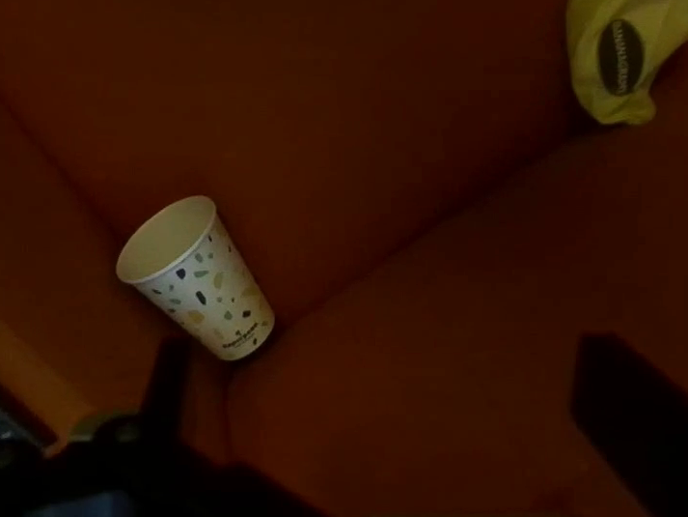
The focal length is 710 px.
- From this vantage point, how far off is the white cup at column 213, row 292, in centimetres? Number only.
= 50.7
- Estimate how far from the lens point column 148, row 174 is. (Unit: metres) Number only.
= 0.535
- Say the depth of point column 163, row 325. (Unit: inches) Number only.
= 21.5
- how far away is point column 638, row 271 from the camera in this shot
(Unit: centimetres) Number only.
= 48.0
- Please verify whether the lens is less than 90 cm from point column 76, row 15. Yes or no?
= Yes.
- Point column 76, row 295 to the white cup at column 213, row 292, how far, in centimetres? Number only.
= 10.1
